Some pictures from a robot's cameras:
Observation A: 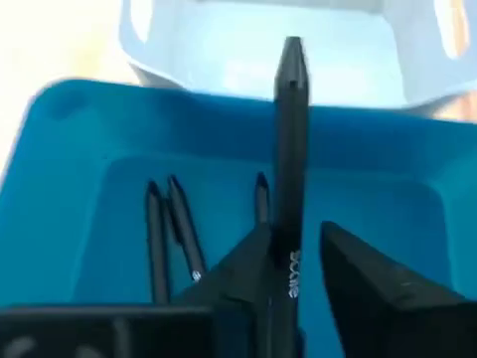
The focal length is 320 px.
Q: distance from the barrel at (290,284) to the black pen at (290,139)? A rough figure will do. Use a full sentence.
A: The distance from the barrel at (290,284) to the black pen at (290,139) is 42 millimeters.
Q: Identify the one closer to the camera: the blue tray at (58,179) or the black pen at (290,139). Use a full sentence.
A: Checking the blue tray at (58,179) against the black pen at (290,139), the one with less depth is the black pen.
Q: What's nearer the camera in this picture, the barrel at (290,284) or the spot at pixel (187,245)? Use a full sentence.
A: Between the barrel at (290,284) and the spot at pixel (187,245), the one closer to the camera is the barrel at (290,284).
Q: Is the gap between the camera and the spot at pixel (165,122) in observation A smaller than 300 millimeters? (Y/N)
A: Y.
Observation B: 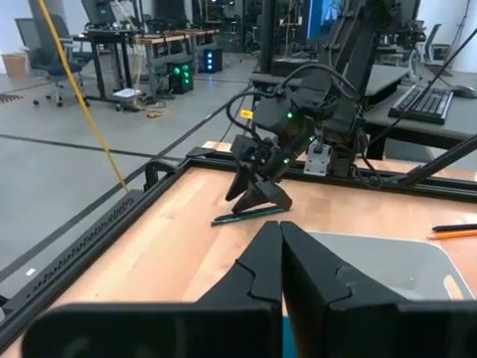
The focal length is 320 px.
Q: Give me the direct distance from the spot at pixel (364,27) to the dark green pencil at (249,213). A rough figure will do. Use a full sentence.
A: A string stretched from the spot at pixel (364,27) to the dark green pencil at (249,213) would measure 411 millimeters.
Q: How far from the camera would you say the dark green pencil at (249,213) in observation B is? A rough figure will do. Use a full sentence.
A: The distance between the lens and the dark green pencil at (249,213) in observation B is 616 millimeters.
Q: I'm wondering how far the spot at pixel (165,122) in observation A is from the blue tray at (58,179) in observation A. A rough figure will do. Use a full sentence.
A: In the real scene, the blue tray at (58,179) in observation A and the spot at pixel (165,122) in observation A are separated by 63 millimeters, point to point.
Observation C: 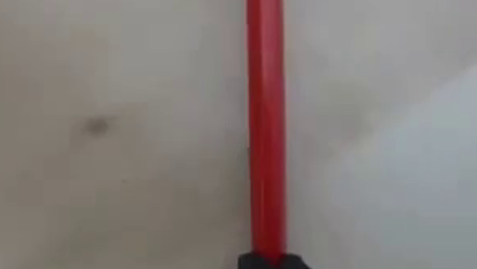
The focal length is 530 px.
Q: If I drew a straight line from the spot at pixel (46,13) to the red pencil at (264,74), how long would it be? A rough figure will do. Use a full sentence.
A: The vector from the spot at pixel (46,13) to the red pencil at (264,74) has a length of 55 millimeters.
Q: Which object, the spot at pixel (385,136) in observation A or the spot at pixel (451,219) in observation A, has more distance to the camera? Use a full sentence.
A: Of the spot at pixel (385,136) in observation A and the spot at pixel (451,219) in observation A, the more distant from the viewpoint is the spot at pixel (451,219) in observation A.
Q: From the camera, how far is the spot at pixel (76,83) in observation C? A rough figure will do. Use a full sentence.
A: The spot at pixel (76,83) in observation C has a depth from the camera of 125 millimeters.
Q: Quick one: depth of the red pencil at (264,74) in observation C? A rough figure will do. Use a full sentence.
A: The red pencil at (264,74) in observation C appears at a camera distance of 117 millimeters.
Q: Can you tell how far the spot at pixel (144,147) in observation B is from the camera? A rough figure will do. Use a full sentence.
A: The picture puts the spot at pixel (144,147) in observation B at a depth of 3062 millimeters.
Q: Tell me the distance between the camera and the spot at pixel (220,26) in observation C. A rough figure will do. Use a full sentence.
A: The camera sees the spot at pixel (220,26) in observation C at a depth of 129 millimeters.
